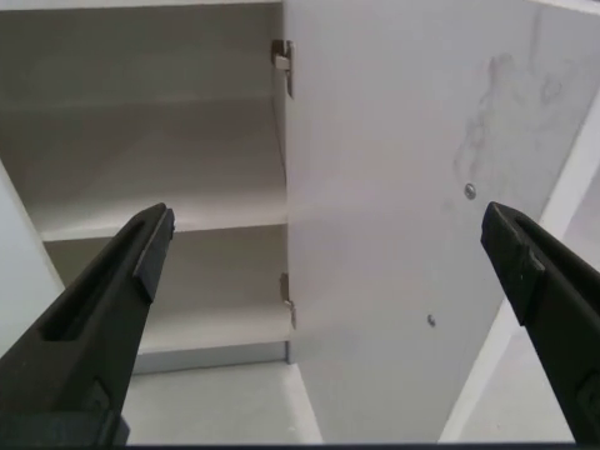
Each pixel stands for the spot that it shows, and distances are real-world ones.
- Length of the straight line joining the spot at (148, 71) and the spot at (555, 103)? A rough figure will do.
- 898 mm
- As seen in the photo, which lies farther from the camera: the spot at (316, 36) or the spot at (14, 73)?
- the spot at (14, 73)
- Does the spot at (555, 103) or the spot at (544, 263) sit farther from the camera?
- the spot at (555, 103)
